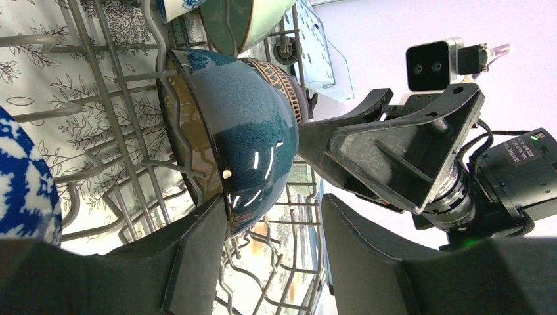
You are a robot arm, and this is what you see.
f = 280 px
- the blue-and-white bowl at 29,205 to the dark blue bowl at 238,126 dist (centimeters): 8.4
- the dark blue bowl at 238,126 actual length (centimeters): 9.5
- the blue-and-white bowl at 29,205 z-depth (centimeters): 7.2
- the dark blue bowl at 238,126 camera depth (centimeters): 13.7
